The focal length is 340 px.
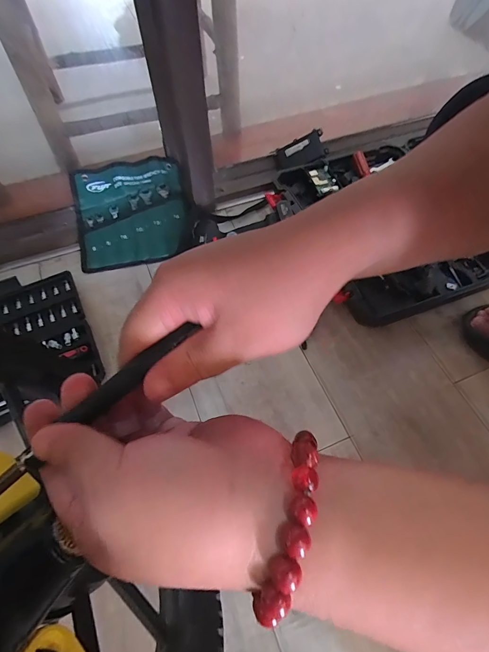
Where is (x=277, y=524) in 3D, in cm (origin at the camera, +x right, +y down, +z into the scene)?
(1.2, 6.9, 11.8)

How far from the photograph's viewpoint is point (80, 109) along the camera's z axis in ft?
3.095

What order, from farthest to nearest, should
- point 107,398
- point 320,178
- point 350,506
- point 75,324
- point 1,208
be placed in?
point 1,208 > point 320,178 > point 75,324 > point 107,398 > point 350,506

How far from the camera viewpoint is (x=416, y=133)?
85.4 centimetres

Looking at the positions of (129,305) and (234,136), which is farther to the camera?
(234,136)

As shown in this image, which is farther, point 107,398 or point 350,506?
point 107,398

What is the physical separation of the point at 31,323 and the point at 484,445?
0.746m

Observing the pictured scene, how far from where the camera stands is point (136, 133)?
828 mm

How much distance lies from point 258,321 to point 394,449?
0.439m

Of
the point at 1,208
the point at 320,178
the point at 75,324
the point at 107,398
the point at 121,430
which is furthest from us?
the point at 1,208

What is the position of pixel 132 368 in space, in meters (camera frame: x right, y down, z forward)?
(-0.055, 0.021, 0.166)

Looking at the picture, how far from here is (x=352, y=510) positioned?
12.2 cm

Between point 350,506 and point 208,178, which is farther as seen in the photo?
point 208,178

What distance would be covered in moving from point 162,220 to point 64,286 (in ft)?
0.755

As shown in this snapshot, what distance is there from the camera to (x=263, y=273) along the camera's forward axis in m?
0.151

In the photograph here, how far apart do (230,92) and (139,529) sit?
3.170ft

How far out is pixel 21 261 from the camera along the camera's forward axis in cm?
66.0

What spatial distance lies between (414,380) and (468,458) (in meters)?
0.130

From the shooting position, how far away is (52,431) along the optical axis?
0.150m

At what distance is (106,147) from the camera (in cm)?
83.2

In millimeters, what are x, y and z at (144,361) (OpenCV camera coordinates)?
(-49, 17, 166)

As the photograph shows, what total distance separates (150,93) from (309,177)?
1.951 feet

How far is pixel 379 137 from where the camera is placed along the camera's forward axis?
2.731 feet
